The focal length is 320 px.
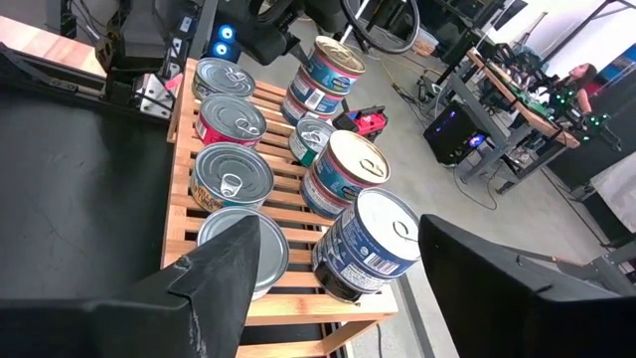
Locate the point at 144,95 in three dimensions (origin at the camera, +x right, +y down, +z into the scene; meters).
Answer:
(-0.316, -0.148, 0.590)

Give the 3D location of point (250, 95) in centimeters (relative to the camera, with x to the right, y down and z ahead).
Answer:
(-9.4, -11.5, 46.1)

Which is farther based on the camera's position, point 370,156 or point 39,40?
point 39,40

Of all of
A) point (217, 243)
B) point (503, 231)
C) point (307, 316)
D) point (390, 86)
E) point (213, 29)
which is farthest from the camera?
point (390, 86)

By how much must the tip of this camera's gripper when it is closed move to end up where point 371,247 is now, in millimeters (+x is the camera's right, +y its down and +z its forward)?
(38, 44, 180)

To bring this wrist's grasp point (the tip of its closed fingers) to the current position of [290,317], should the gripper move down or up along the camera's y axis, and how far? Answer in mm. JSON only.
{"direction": "down", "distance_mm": 117}

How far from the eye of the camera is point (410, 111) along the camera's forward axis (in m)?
3.774

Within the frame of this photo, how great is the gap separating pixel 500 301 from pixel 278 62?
3.083 metres

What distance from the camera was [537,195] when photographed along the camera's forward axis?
12.993 feet

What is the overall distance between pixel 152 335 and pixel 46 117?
629 mm

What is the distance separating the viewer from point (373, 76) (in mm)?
3985

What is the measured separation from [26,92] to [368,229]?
0.598 m

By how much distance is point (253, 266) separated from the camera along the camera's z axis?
9.7 centimetres

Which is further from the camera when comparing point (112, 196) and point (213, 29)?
point (213, 29)

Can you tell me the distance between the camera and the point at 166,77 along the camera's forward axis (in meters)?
0.636

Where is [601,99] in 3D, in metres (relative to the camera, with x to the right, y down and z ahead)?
(3.554, -0.955, 3.982)

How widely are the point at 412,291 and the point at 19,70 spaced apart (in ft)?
6.293

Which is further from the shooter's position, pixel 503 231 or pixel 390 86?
pixel 390 86

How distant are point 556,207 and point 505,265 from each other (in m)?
5.000

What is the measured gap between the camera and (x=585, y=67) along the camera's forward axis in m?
3.139

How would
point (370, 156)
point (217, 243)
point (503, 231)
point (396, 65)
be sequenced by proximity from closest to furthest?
1. point (217, 243)
2. point (370, 156)
3. point (503, 231)
4. point (396, 65)

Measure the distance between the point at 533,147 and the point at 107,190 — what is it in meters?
3.721

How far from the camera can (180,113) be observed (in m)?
0.411

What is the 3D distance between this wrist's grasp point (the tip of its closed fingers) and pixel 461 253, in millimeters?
38

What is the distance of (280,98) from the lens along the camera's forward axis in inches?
21.42

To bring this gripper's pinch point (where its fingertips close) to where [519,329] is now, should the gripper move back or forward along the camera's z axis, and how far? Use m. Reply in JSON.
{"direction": "back", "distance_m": 0.047}

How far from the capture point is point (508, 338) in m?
0.065
